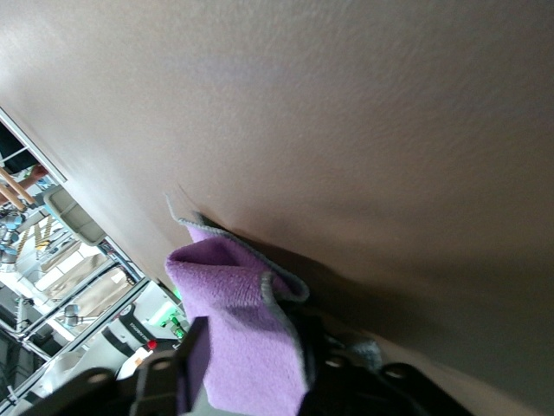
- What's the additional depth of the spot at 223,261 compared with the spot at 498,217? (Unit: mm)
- Around 118 millimetres.
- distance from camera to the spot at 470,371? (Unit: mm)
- Around 115 millimetres.
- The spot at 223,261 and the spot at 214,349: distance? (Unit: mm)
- Around 48 millimetres.
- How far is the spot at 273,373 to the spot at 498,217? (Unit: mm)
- Around 130 millimetres.
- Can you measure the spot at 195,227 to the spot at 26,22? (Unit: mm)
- Around 158 millimetres.
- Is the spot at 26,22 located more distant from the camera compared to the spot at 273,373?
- Yep.
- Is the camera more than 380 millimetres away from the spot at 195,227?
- Nope.
